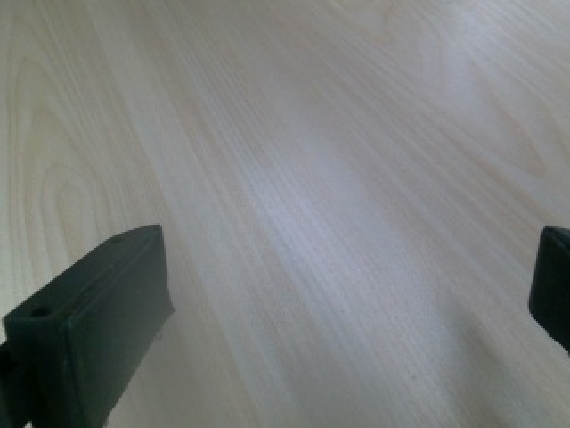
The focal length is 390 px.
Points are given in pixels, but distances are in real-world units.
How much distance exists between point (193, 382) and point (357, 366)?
0.049m

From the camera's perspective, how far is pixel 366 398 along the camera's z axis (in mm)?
110

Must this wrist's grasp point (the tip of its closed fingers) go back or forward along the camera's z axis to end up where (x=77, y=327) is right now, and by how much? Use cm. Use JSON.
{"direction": "back", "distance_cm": 5.1}

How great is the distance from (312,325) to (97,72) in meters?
0.163

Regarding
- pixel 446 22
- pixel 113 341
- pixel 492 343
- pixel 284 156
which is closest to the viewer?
pixel 113 341

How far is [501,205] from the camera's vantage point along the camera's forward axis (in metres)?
0.136

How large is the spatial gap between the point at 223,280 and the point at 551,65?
0.567 feet

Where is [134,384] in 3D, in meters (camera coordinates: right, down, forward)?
(-0.045, 0.051, 0.119)

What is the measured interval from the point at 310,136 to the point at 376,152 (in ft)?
0.093

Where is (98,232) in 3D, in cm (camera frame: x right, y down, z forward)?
(-6.9, 0.7, 14.9)

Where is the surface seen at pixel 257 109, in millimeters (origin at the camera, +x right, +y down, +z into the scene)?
(-12, -46, 173)

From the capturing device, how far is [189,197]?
15.3cm

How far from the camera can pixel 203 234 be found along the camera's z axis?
0.143 meters

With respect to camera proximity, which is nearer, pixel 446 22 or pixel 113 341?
pixel 113 341

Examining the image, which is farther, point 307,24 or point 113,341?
point 307,24

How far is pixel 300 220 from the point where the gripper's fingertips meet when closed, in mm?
33

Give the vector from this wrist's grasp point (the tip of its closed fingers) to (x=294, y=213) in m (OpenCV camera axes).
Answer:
(-0.013, -0.007, 0.033)

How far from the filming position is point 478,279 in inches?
4.86

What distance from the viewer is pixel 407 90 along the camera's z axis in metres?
0.169

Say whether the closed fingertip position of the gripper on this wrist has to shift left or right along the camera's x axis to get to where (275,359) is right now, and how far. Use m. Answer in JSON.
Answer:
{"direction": "left", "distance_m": 0.020}

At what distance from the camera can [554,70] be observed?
166 millimetres

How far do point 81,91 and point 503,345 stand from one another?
0.205 m

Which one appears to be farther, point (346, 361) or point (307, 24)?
point (307, 24)

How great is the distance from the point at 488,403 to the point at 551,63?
0.502 ft

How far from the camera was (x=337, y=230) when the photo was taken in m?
0.138

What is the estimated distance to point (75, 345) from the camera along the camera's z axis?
6.0 centimetres

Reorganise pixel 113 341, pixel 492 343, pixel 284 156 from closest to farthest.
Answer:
pixel 113 341 < pixel 492 343 < pixel 284 156
